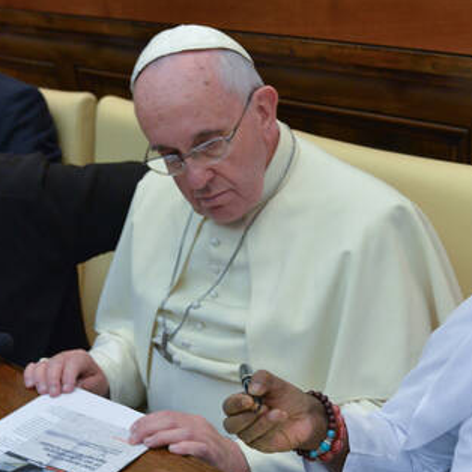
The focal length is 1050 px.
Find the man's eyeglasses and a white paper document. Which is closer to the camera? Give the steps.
Man's eyeglasses: pixel (197, 151), depth ≈ 125.7 cm
White paper document: pixel (33, 441), depth ≈ 107.1 cm
Compare the depths: 107.1 < 125.7
Closer to the camera: white paper document
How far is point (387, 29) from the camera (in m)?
1.66
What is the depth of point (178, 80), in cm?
123.8
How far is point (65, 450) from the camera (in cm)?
105.1
